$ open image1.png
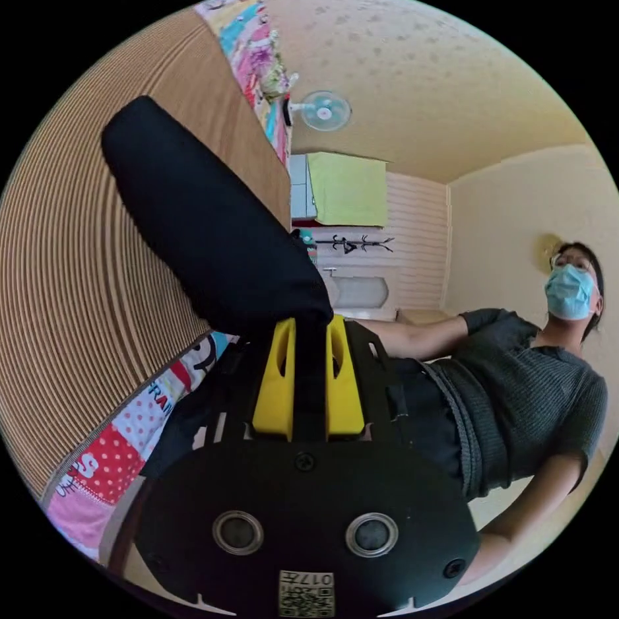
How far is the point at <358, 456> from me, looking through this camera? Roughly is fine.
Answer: Maybe 5 centimetres.
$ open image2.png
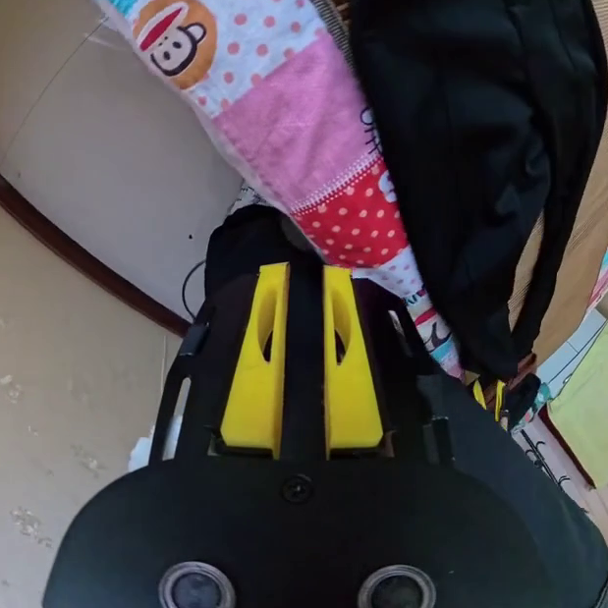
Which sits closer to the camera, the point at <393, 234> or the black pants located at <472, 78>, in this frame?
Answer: The black pants located at <472, 78>, it seems.
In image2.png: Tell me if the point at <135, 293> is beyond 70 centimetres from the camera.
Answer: yep
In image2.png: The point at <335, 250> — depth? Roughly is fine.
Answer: About 38 centimetres.
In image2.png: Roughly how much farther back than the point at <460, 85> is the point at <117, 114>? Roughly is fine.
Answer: 46 centimetres more distance.
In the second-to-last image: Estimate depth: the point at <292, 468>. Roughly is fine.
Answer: It's roughly 4 centimetres from the lens.
